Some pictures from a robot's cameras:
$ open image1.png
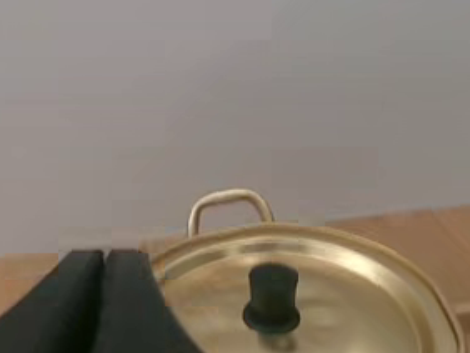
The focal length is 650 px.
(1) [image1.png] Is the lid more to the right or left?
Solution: right
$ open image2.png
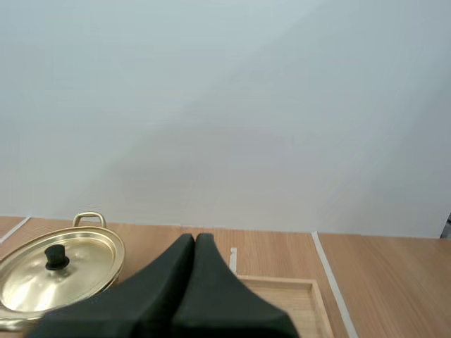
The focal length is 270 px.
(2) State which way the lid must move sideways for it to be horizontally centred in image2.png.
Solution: right
